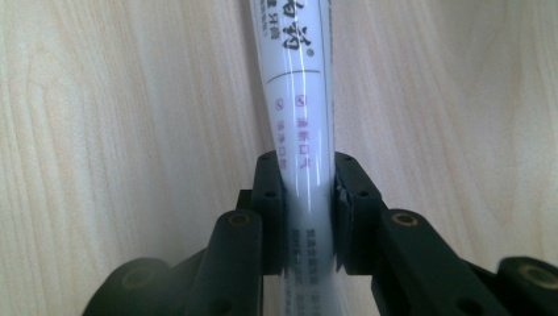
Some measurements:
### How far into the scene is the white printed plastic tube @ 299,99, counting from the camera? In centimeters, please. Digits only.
7.5

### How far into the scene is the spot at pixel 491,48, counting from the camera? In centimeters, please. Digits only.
11.9

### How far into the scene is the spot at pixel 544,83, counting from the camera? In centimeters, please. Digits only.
12.0

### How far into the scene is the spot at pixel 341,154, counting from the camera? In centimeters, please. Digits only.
11.4

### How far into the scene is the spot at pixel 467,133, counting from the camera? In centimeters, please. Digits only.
11.8

